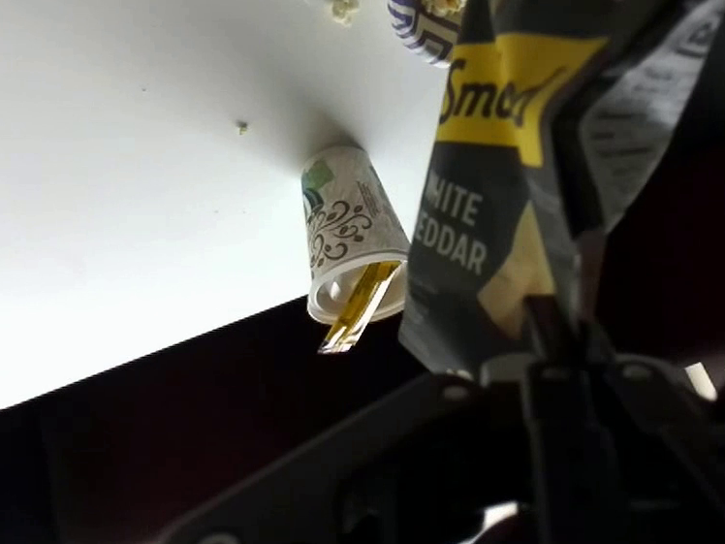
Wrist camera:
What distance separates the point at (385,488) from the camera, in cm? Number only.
10
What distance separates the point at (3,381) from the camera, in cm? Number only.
77
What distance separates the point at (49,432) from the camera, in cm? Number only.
134
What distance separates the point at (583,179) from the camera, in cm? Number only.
14
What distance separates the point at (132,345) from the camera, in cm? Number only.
77
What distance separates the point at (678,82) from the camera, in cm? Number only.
13
